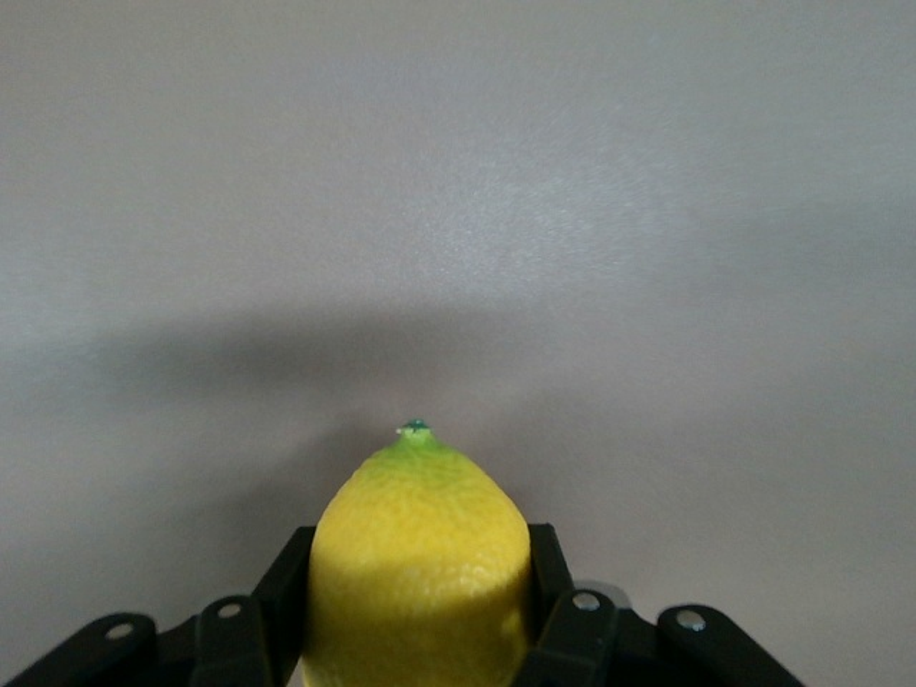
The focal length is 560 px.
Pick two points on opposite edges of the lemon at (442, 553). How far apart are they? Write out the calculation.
Physical size ≈ 5.1 cm
Opposite edges: (311, 553), (528, 553)
Size in the image = 528 − 311 = 217 px
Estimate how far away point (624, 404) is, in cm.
20.0
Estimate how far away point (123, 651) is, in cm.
9.8
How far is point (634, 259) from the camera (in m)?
0.194
